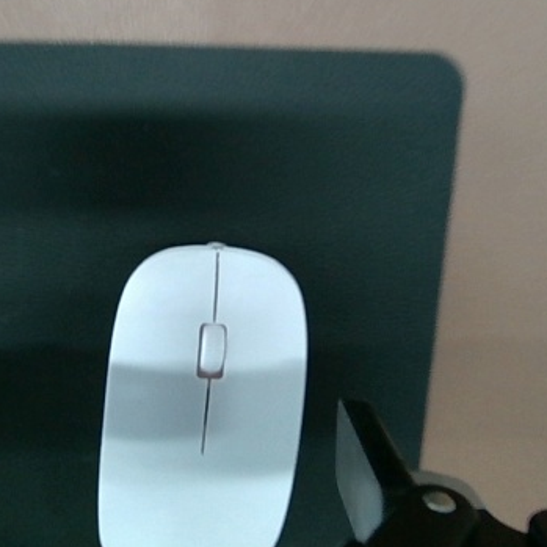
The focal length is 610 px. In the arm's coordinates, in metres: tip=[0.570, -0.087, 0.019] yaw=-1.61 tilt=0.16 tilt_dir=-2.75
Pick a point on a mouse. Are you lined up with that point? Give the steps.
Mouse: pixel (204, 394)
Spot straight below the gripper: (159, 383)
Offset right in the picture ≈ 0.014 m
Offset up in the picture ≈ -0.004 m
Picture right, in the arm's axes = (cos(yaw), sin(yaw)) = (cos(-1.61), sin(-1.61)) = (-0.039, -0.999)
Picture up, in the arm's axes = (-sin(yaw), cos(yaw)) = (0.999, -0.039)
Move = offset right × picture right + offset up × picture up = 0.014 × (-0.039, -0.999) + (-0.004) × (0.999, -0.039) = (-0.005, -0.014) m
Target = tip + move = (0.570, -0.087) + (-0.005, -0.014) = (0.565, -0.101) m
Distance to move = √((-0.005)² + (-0.014)²) = 0.015 m
Lined up (within 0.02 m)? 0.015 < 0.02, so yes
